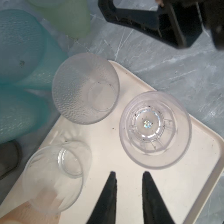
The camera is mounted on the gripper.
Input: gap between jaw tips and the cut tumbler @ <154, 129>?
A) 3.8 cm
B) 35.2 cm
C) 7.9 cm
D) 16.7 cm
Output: D) 16.7 cm
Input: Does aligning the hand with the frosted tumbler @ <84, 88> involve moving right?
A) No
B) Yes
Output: A) No
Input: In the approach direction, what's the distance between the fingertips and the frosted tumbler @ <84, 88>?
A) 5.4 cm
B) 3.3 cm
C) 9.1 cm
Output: C) 9.1 cm
